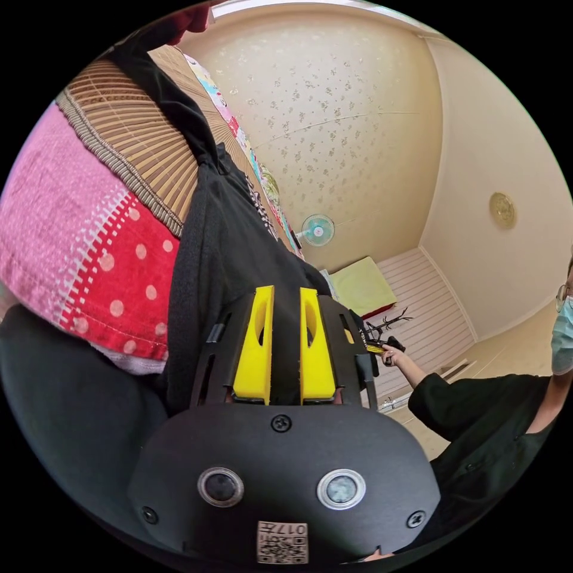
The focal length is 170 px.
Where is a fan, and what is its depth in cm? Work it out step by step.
Pixel: (317, 230)
Edge pixels: (304, 222), (331, 239)
Size in pixels = sqrt((331 - 304)**2 + (239 - 222)**2) = 32 px
Real size ~ 40.4 cm
Depth = focal length * real size / size in pixels = 170 * 40.4 / 32 = 214.6 cm
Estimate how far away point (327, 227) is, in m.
2.012
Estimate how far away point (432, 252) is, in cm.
281.4
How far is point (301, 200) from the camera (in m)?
1.975
